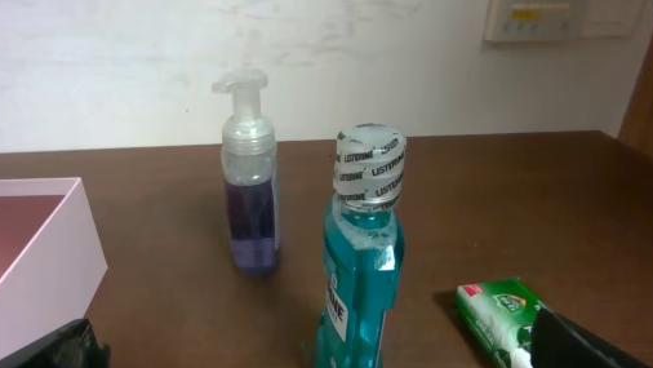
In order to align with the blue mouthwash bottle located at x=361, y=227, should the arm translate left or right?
right
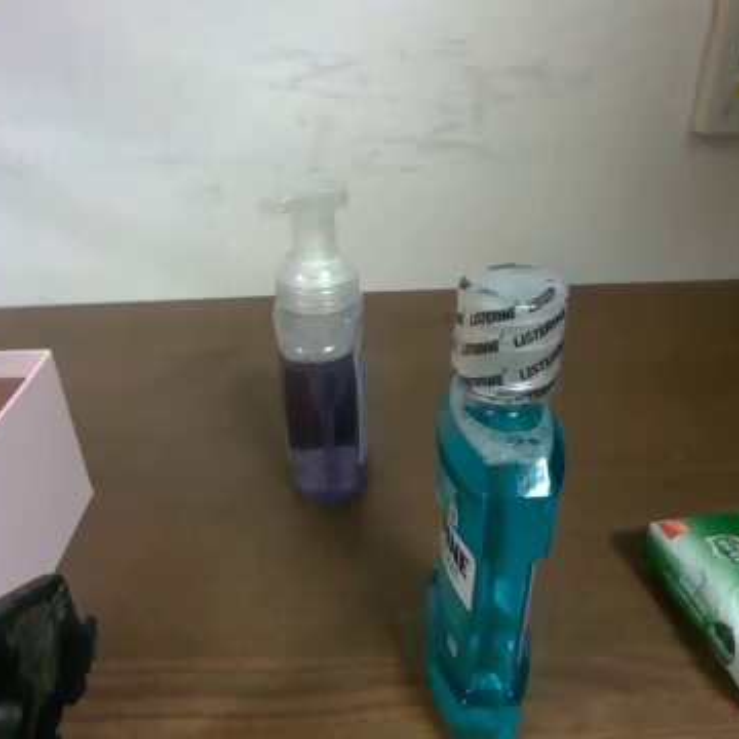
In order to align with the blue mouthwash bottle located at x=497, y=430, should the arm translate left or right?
right
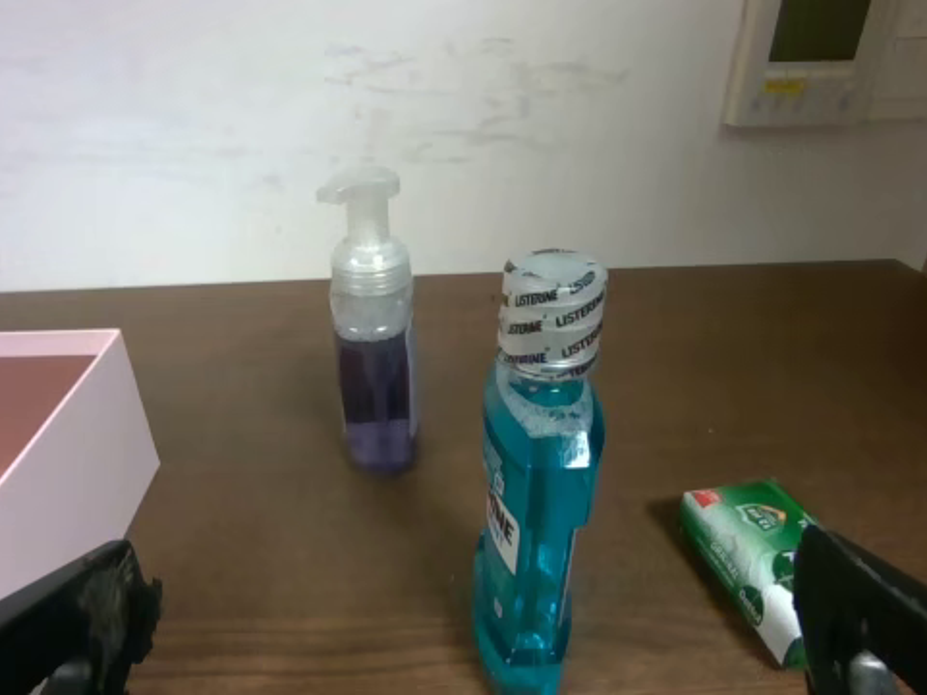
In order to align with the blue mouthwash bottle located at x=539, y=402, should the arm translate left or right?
right
